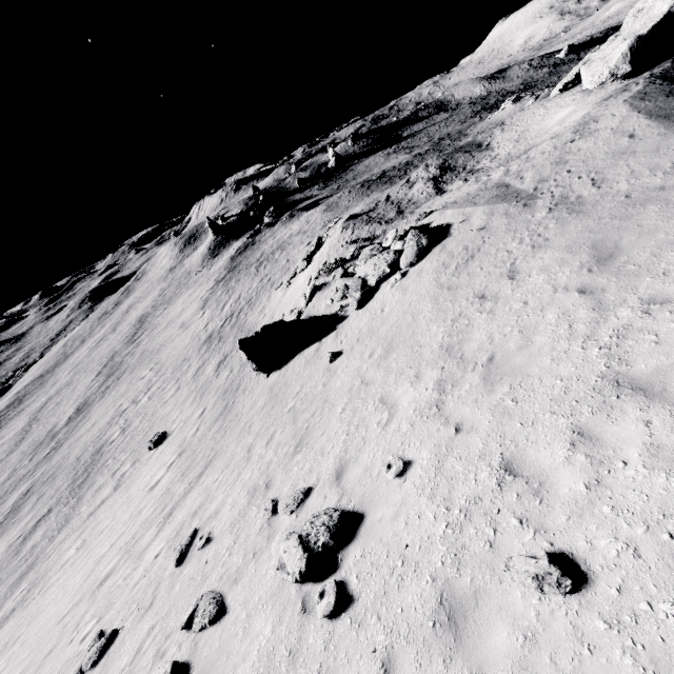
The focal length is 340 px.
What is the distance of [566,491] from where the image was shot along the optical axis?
4.50 m

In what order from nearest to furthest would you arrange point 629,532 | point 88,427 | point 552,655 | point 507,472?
1. point 552,655
2. point 629,532
3. point 507,472
4. point 88,427

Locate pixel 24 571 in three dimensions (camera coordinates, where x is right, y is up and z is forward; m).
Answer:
(-17.89, -13.43, 19.31)

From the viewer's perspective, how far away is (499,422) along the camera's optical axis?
617 centimetres

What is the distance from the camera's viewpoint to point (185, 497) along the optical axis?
13.2m

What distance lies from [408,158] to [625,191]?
4562cm

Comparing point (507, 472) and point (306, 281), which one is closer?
point (507, 472)

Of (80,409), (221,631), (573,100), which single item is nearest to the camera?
(221,631)

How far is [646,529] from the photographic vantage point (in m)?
3.65

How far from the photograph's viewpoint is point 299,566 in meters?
6.22

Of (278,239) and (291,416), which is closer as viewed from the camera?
(291,416)

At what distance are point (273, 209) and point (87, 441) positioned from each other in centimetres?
4752

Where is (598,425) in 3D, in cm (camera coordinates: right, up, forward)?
(382, -130, 492)

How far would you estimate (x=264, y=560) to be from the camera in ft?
24.3

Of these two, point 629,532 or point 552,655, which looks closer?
point 552,655

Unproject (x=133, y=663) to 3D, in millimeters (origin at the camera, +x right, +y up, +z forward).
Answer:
(-4606, -7391, 7617)

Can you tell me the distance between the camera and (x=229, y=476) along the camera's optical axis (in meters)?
11.9

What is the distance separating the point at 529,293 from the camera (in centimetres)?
848

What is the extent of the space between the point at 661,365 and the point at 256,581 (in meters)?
8.30

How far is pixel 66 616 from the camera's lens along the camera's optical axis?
1205 cm

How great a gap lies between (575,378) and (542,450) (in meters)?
1.57

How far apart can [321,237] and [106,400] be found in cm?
2974

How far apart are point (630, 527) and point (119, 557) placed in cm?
1624
